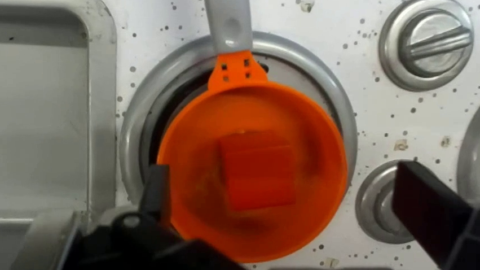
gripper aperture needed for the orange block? around 3.4 cm
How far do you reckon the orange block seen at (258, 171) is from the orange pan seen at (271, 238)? around 3.9 cm
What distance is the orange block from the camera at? around 19.0 cm
